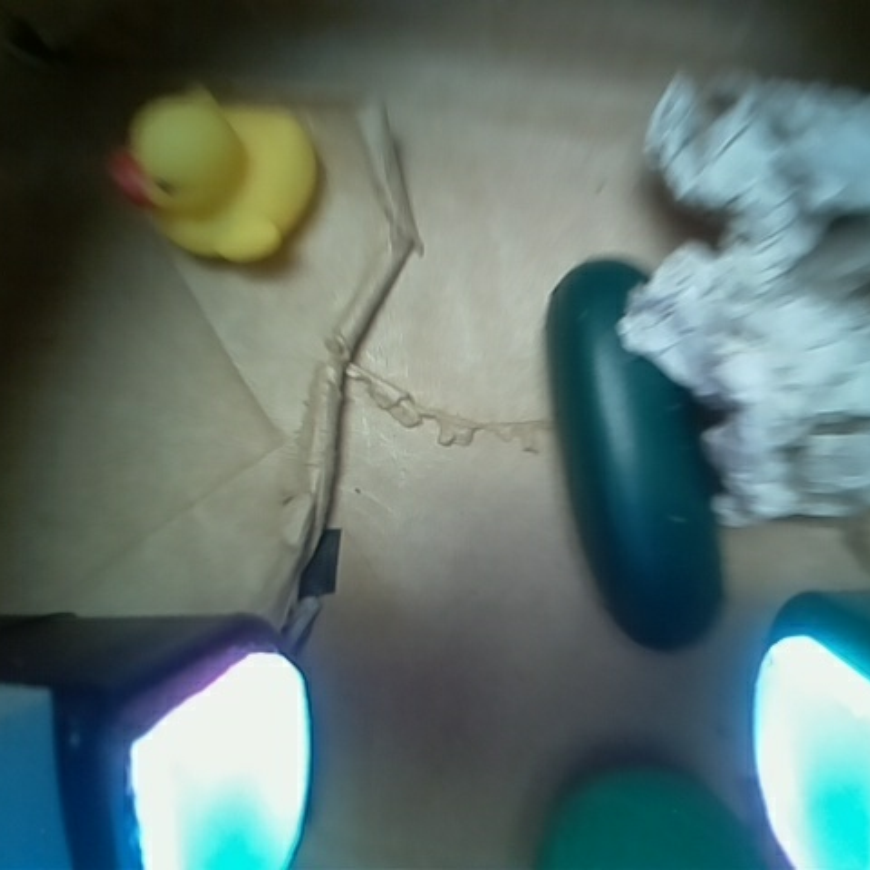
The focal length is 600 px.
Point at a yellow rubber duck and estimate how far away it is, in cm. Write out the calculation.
Pixel: (225, 173)
Edge pixels: (130, 127), (302, 213)
Apparent size = sqrt((302 - 130)^2 + (213 - 127)^2) = 192 px
Physical size ≈ 3.3 cm
Depth = focal length * physical size / apparent size = 600 * 3.3 / 192 = 10.3 cm
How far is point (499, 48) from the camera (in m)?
0.120
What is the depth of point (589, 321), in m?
0.101
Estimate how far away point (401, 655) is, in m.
0.119
